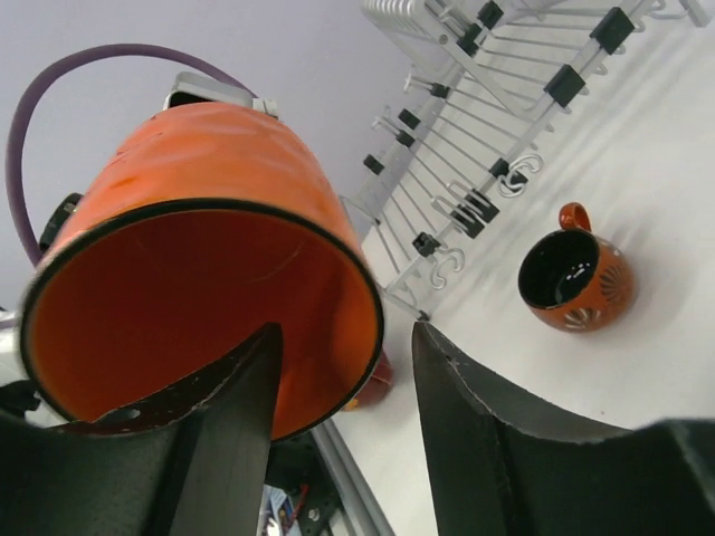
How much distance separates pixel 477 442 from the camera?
0.074 meters

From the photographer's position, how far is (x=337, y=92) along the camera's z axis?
0.788 metres

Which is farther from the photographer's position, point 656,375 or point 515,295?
point 515,295

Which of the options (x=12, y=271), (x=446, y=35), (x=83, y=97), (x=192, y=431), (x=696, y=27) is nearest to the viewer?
(x=192, y=431)

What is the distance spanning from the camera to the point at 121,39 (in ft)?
2.169

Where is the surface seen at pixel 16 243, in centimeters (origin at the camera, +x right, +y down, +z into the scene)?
(-55.7, -4.5, 70.5)

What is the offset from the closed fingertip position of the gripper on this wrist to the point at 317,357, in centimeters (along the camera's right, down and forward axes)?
(-1.1, 1.2, 1.4)

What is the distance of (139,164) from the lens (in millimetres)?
111

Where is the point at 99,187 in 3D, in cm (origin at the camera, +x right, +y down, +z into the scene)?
(-6.7, -2.2, 11.2)

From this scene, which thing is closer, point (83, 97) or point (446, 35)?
point (446, 35)

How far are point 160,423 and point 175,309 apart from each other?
110 millimetres

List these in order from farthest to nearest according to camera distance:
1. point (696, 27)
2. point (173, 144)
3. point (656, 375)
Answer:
point (696, 27), point (656, 375), point (173, 144)

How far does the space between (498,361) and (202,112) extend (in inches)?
14.59

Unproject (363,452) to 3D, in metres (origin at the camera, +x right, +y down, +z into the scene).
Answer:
(0.008, 0.219, 0.527)

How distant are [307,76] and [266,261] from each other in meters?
0.680

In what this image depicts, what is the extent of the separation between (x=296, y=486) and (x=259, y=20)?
71.9cm

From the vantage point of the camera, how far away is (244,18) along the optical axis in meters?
0.710

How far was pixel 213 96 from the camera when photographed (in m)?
0.221

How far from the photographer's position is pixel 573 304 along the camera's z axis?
1.067 feet

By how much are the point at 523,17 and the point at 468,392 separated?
758 mm

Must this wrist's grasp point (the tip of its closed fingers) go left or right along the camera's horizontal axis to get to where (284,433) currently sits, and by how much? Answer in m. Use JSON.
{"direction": "left", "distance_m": 0.021}

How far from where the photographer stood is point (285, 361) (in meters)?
0.172

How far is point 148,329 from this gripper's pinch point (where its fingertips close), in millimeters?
74

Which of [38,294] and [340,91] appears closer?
[38,294]

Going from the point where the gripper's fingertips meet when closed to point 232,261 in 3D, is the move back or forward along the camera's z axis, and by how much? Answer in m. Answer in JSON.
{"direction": "forward", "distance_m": 0.028}

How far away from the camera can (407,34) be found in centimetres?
50.3

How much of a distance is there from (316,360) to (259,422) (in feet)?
0.168
